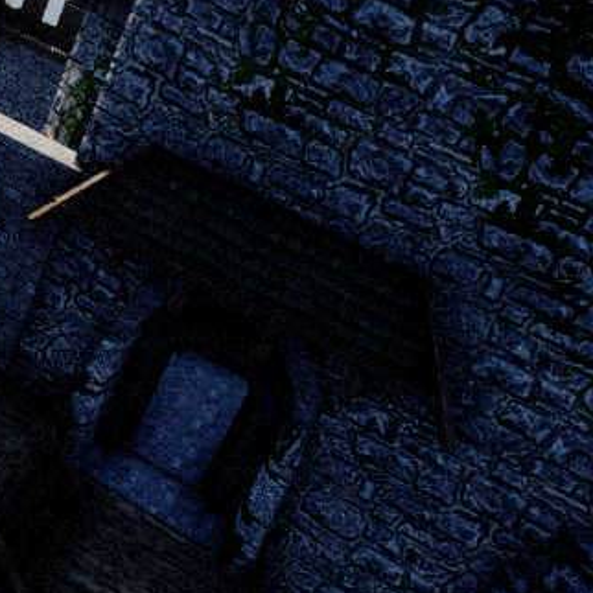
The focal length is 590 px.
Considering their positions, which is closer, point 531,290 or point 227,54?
point 227,54

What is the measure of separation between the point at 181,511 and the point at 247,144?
635 cm

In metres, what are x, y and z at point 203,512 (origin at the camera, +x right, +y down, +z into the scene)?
(-1.71, 3.71, 10.72)

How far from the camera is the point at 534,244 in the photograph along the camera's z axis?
27.3ft

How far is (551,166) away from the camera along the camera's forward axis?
8018mm

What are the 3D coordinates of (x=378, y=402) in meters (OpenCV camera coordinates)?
(1.07, 1.46, 9.15)

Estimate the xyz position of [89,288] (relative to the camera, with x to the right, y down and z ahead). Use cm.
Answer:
(-334, -13, 907)

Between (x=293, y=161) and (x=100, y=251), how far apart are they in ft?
10.9

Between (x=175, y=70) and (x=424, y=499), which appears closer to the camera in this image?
(x=175, y=70)

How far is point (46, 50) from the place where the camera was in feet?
72.6

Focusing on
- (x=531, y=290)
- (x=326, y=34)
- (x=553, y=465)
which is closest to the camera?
(x=326, y=34)

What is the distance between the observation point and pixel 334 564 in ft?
32.7

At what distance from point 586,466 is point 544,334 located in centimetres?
190

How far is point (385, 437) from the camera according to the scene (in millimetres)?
9284

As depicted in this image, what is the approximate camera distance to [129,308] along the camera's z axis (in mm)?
8967

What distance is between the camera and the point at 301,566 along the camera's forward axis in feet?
33.0

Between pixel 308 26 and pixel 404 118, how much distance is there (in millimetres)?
1775

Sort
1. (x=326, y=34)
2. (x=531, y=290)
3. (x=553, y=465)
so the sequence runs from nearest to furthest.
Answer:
(x=326, y=34)
(x=531, y=290)
(x=553, y=465)

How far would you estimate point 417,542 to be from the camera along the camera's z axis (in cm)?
971

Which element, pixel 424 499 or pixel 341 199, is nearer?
pixel 341 199

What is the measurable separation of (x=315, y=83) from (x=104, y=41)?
7662mm

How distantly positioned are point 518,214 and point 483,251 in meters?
0.63

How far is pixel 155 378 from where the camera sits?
10828mm
